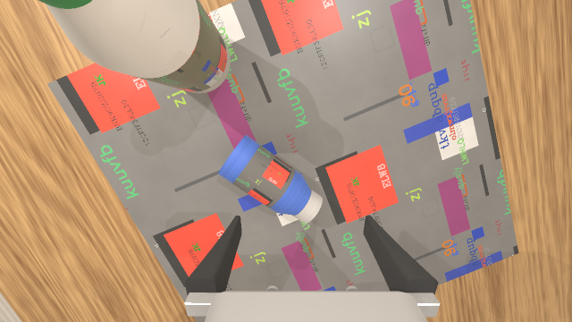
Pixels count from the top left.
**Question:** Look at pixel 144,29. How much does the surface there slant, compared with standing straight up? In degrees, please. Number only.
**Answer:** 30

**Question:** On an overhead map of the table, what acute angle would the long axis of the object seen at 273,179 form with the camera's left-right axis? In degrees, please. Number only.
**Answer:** 37

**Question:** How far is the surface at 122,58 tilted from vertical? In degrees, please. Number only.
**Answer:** 30

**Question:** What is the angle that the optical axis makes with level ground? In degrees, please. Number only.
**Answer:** 78

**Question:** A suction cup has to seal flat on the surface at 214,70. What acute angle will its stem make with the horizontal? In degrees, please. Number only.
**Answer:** 0

